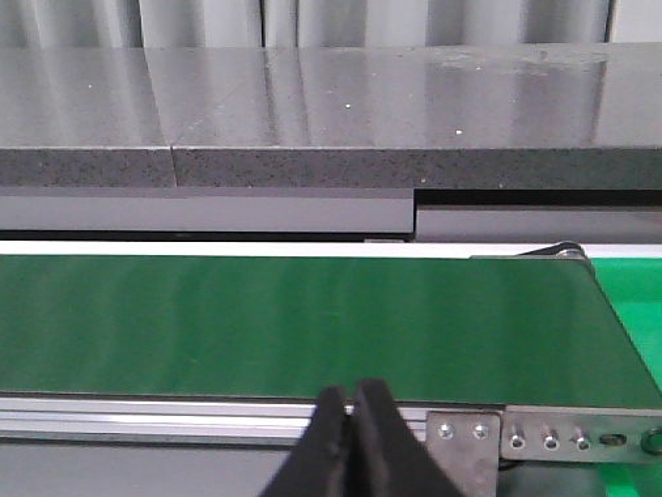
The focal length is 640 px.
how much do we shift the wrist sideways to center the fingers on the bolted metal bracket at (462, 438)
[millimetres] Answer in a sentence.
The left/right displacement of the bolted metal bracket at (462, 438) relative to the tool tip is 49 millimetres right.
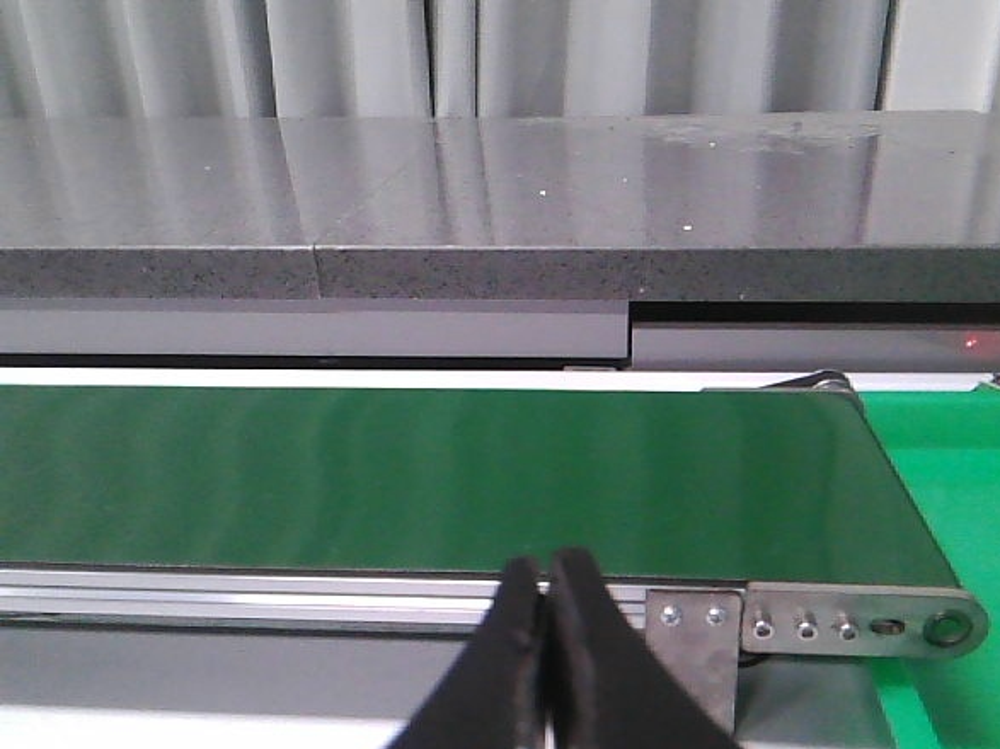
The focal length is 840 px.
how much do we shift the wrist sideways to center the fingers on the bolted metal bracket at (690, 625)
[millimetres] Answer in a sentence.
The left/right displacement of the bolted metal bracket at (690, 625) relative to the tool tip is 49 millimetres right.
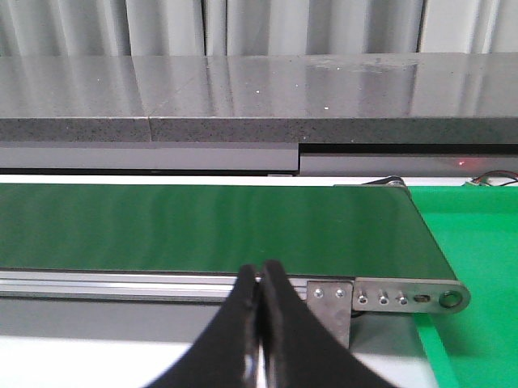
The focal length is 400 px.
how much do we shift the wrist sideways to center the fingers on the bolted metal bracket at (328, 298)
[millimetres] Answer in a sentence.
The left/right displacement of the bolted metal bracket at (328, 298) relative to the tool tip is 49 millimetres right.
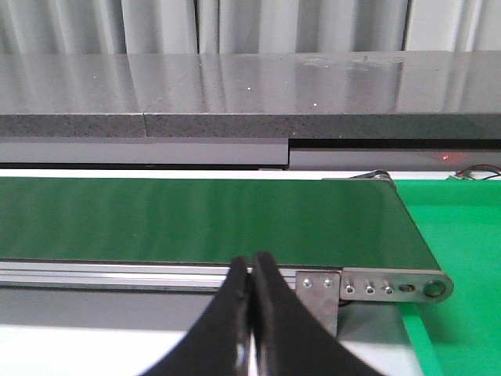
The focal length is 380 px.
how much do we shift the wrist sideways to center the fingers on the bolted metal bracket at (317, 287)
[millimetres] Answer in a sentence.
The left/right displacement of the bolted metal bracket at (317, 287) relative to the tool tip is 49 millimetres right.
